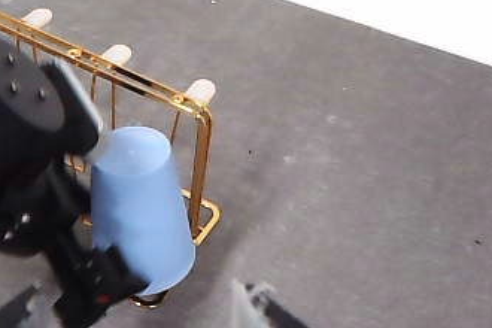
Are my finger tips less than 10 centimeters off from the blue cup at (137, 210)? No
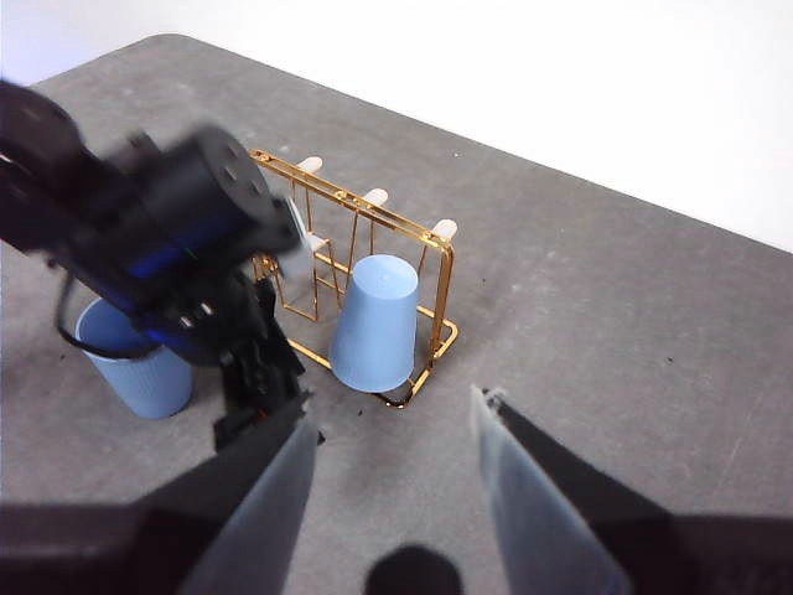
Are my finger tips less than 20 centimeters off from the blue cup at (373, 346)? No
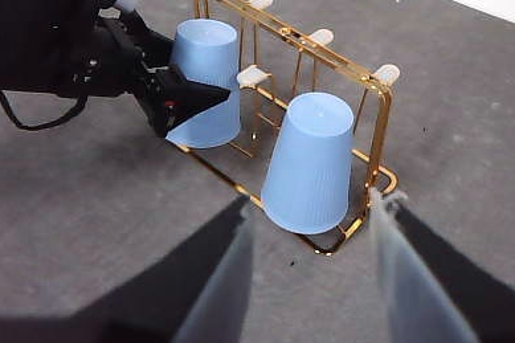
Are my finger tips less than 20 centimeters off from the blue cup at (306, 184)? No
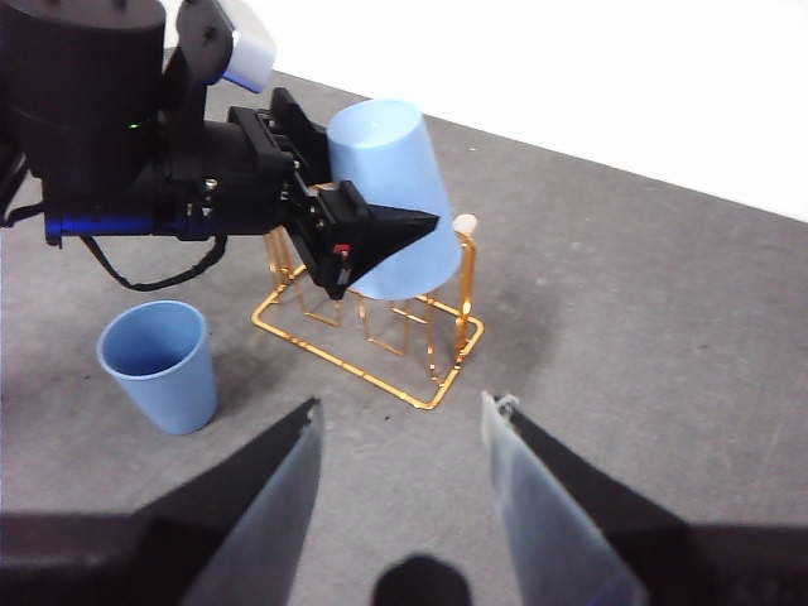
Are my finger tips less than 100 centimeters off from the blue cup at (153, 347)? Yes
